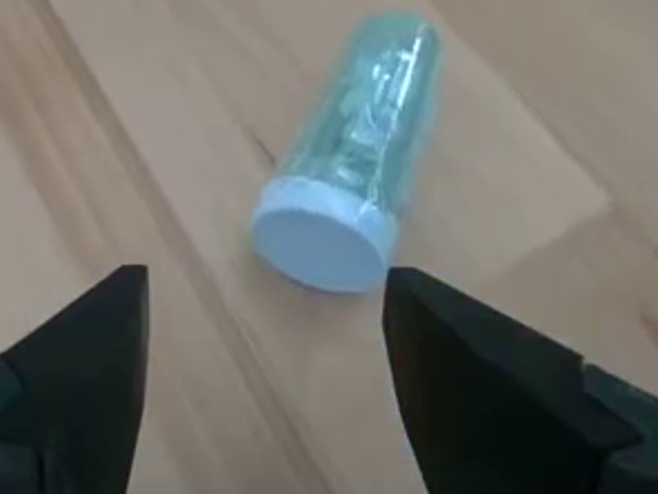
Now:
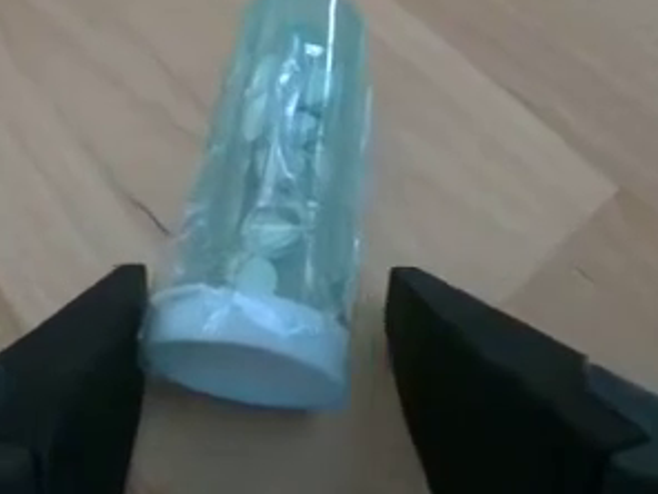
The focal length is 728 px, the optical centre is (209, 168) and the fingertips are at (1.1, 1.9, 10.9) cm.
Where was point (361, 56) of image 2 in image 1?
[435, 71]
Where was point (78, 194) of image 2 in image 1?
[214, 124]
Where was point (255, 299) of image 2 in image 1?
[336, 190]
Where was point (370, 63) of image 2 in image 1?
[439, 76]
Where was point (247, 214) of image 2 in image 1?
[336, 153]
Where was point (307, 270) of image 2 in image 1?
[374, 190]
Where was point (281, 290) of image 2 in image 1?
[355, 189]
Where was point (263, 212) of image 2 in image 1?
[347, 155]
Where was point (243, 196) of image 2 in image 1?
[332, 145]
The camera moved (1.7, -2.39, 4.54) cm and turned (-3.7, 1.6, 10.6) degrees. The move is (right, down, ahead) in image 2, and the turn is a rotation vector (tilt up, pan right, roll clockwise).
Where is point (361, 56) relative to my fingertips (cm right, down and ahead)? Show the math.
Match in image 1: (435, 71)
Lens distortion: small
Corrected for the turn = (435, 71) rotated by (3.7, -1.6, -10.6) degrees = (390, -15)
Disparity in y = -15 - 56 = -71 px
Pixels from centre = -15 - 168 = -183 px
Depth = (focal length * move down - pixels from centre * move ahead) / disparity = (728 * (-2.39) - (-183) * 4.54) / (-71) = (-1739.92 - (-830.82)) / (-71) = -909.1 / (-71) = 12.8 cm
Right of the camera = (x - centre x) * depth / focal length = (361 - 209) * 12.8 / 728 = 2.7 cm
Down from the camera = (y - centre y) * depth / focal length = (56 - 168) * 12.8 / 728 = -2.0 cm
From the fingertips = (right, down, depth) - fingertips = (2.7, -2.0, 12.8) - (1.1, 1.9, 10.9) = (1.6, -3.9, 1.9) cm
If I closed now, would that point be between the fingertips? no
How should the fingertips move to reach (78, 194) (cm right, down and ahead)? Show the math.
Match in image 1: (214, 124)
Lens distortion: small
Corrected for the turn = (214, 124) rotated by (3.7, -1.6, -10.6) degrees = (181, 79)
Disparity in y = 79 - 194 = -115 px
Pixels from centre = 79 - 168 = -89 px
Depth = (focal length * move down - pixels from centre * move ahead) / disparity = (728 * (-2.39) - (-89) * 4.54) / (-115) = (-1739.92 - (-404.06)) / (-115) = -1335.86 / (-115) = 11.6 cm
Right of the camera = (x - centre x) * depth / focal length = (78 - 209) * 11.6 / 728 = -2.1 cm
Down from the camera = (y - centre y) * depth / focal length = (194 - 168) * 11.6 / 728 = 0.4 cm
From the fingertips = (right, down, depth) - fingertips = (-2.1, 0.4, 11.6) - (1.1, 1.9, 10.9) = (-3.2, -1.5, 0.7) cm
If I closed now, would that point be between the fingertips? maybe
